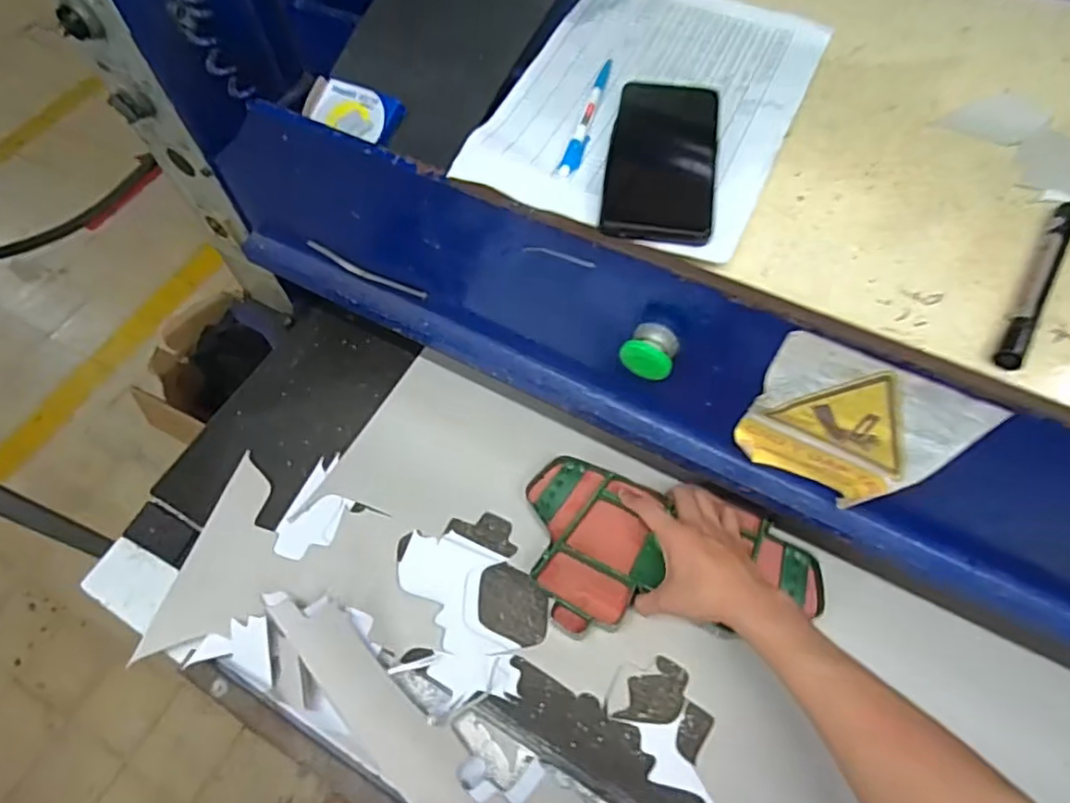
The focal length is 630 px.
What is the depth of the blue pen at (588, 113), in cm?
48.5
